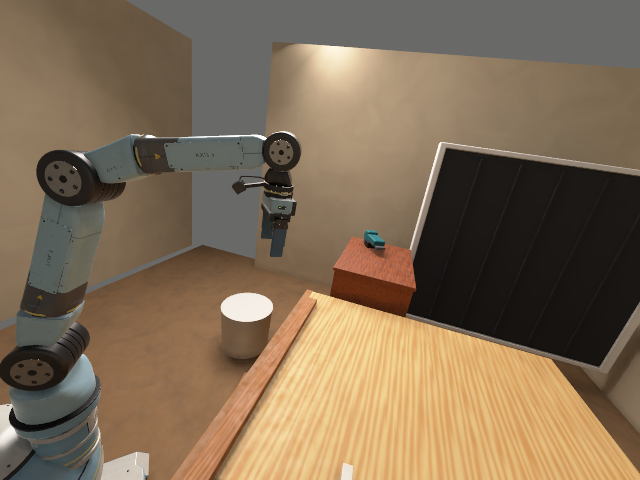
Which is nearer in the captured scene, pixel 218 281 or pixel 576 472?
pixel 576 472

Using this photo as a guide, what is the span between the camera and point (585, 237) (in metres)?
2.02

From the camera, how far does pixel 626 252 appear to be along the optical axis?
1.97 metres

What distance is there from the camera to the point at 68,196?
548mm

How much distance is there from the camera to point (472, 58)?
7.775 feet

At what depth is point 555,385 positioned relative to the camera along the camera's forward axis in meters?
1.20

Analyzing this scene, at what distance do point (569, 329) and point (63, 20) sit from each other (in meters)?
4.68

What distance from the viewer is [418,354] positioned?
126.0 centimetres

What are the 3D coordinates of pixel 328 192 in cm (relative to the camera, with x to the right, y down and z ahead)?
(9.8, -54.5, 305.4)

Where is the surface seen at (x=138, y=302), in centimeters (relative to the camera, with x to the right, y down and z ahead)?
(-172.1, 59.3, 252.2)

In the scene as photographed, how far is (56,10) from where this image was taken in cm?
195.1

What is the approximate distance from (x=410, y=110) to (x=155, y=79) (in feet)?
8.75

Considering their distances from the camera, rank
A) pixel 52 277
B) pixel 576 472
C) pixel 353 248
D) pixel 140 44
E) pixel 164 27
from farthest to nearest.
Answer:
pixel 164 27, pixel 140 44, pixel 353 248, pixel 576 472, pixel 52 277

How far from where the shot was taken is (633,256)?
1967 mm

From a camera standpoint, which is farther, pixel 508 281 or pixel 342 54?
pixel 342 54

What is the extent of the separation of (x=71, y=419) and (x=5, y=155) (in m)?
2.20

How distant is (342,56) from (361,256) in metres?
2.08

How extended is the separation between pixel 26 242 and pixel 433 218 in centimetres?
329.0

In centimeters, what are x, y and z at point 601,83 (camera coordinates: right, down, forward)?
(231.3, -128.6, 218.5)

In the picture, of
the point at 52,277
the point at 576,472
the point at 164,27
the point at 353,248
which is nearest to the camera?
the point at 52,277

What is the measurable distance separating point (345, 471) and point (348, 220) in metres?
2.53

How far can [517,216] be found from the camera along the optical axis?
2.10 metres

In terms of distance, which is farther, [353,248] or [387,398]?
[353,248]
